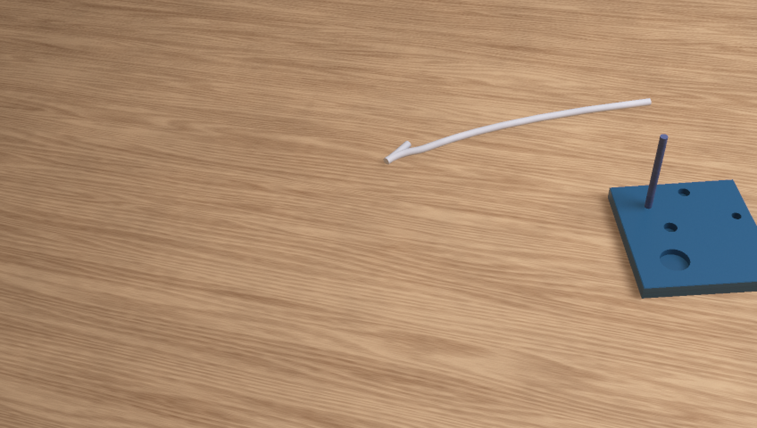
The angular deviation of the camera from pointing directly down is 46 deg.
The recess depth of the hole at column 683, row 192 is 0.2 in.
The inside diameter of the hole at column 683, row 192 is 0.4 in.
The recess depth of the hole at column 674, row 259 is 0.2 in.
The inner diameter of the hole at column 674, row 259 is 0.8 in.
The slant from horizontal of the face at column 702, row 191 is 0 deg.
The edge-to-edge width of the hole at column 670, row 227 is 0.4 in.
